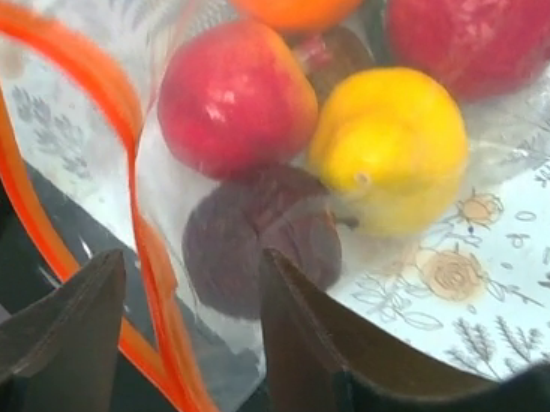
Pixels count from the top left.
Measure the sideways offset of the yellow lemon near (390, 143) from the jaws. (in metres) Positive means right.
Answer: +0.078
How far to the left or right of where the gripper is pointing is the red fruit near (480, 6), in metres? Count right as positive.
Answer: +0.112
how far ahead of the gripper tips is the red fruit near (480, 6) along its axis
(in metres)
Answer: 0.120
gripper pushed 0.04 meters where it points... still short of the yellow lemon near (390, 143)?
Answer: Yes
